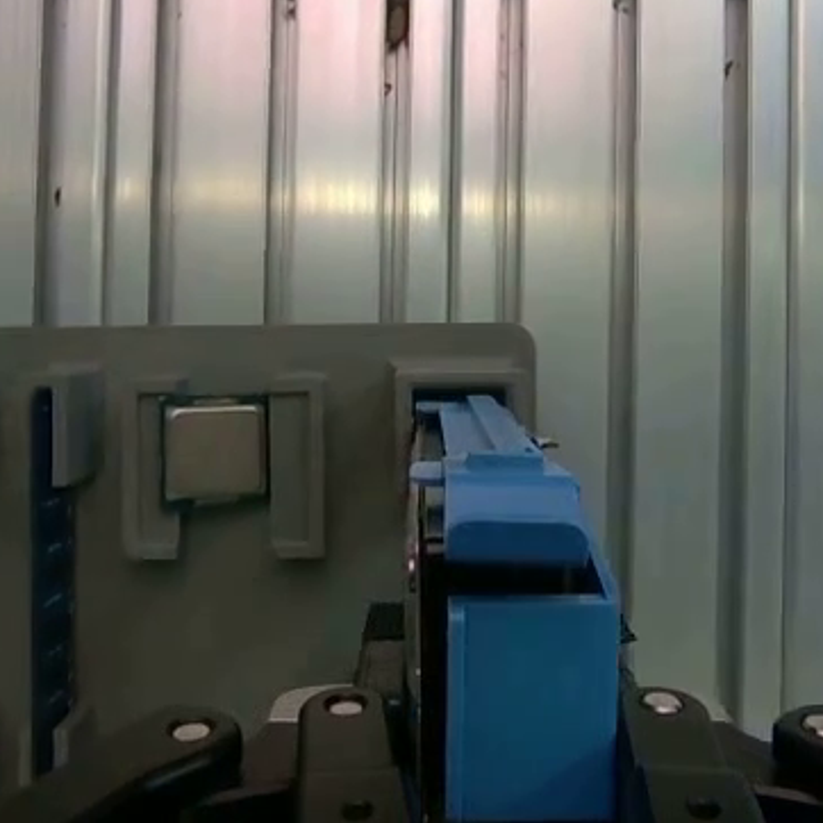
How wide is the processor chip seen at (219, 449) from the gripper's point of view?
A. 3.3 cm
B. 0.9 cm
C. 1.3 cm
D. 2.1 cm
A
